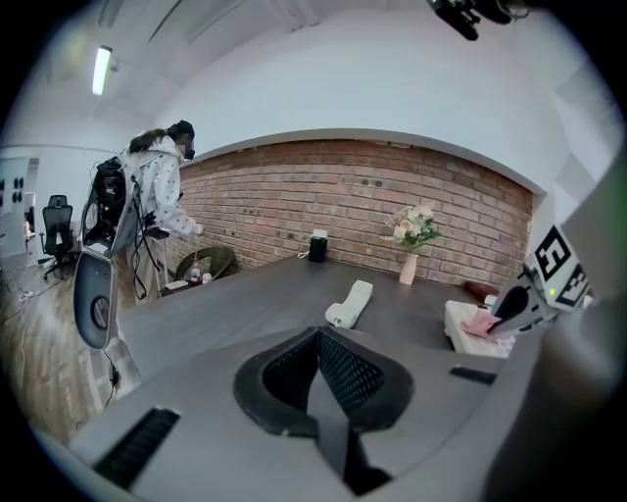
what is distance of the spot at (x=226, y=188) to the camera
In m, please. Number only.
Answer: 1.015
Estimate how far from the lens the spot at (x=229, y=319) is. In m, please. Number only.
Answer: 0.225
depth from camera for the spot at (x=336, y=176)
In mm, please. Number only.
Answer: 753
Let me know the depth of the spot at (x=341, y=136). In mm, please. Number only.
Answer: 653
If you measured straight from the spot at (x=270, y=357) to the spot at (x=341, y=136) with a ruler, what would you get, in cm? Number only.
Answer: 89.6
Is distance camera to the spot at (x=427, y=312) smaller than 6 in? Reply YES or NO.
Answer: NO
